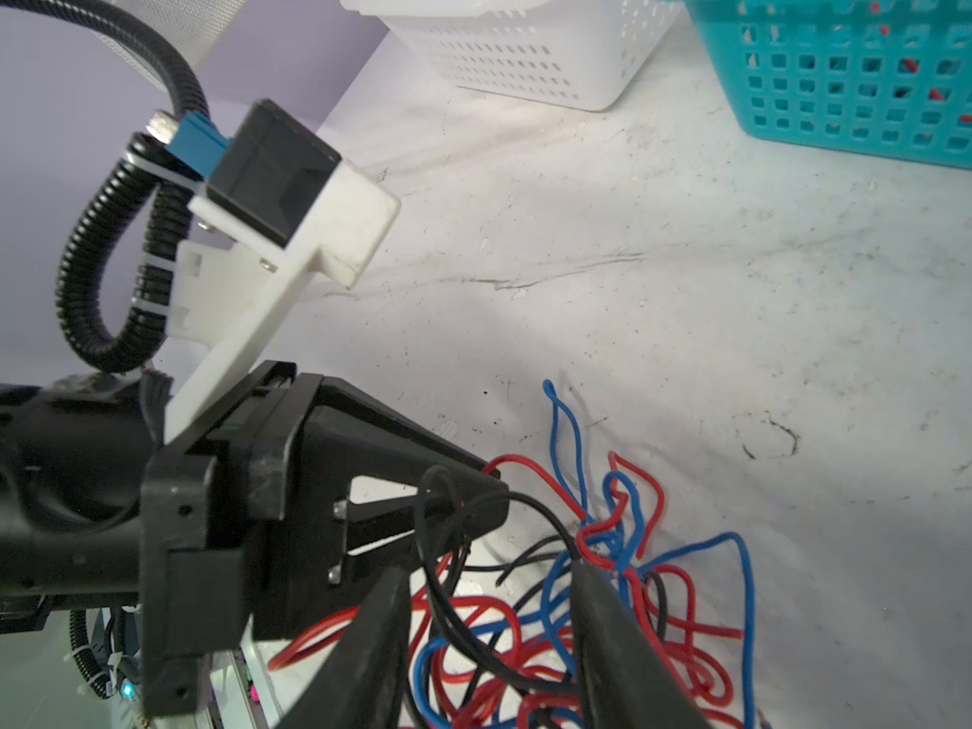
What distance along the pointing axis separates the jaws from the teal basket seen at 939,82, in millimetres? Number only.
105
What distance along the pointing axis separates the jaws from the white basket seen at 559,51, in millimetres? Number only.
224
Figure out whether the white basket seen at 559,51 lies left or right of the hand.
right
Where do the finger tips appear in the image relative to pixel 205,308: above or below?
below
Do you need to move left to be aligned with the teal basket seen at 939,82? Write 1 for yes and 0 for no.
0
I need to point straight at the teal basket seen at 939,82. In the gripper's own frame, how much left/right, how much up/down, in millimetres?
right 162 and up 102
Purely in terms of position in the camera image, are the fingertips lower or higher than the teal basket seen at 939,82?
lower
